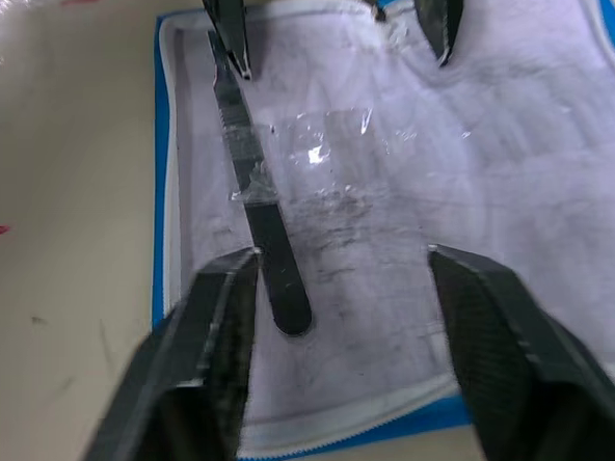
**Question:** what is distance of pixel (16, 449) to the camera
(in millimetres) Answer in a sentence.
**Answer:** The z-distance from the camera to pixel (16, 449) is 101 mm.

**Question:** Estimate the distance that separates pixel (599, 307) and pixel (69, 74). (in millimetres) Answer in a sentence.
**Answer:** The distance from pixel (599, 307) to pixel (69, 74) is 197 mm.

**Question:** Can you estimate how far pixel (151, 297) is from pixel (504, 325) in millimetres? Answer in a sentence.
**Answer:** A straight line from pixel (504, 325) to pixel (151, 297) would be 94 mm long.

**Question:** distance from camera to pixel (151, 297) in millimetres? Answer in a sentence.
**Answer:** Pixel (151, 297) appears at a camera distance of 117 mm.

**Question:** How far back from the lens is pixel (504, 325) in millimetres? Answer in a sentence.
**Answer:** From where the picture was taken, pixel (504, 325) is about 63 mm away.

**Question:** Distance of pixel (69, 74) from camera < 200 mm? Answer yes or no.
**Answer:** Yes.

